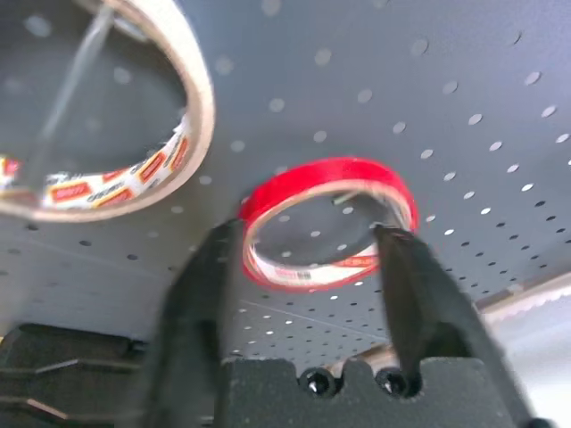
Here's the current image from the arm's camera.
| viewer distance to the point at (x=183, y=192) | 17.0 cm |
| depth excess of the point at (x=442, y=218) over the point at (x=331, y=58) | 8.6 cm |
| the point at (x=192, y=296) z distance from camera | 9.4 cm |
